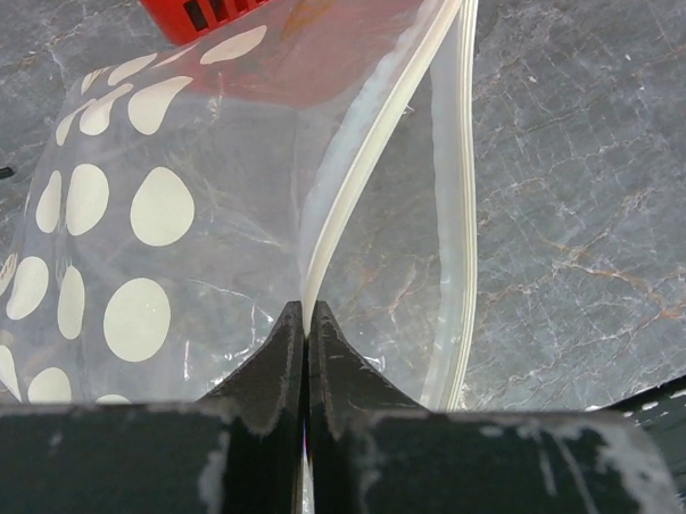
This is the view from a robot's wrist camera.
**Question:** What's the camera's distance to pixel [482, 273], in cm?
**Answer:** around 33.2 cm

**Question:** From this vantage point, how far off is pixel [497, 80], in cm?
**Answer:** around 34.6 cm

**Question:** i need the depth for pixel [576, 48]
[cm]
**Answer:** around 35.4 cm

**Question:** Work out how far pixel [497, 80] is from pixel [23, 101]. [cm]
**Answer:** around 32.2 cm

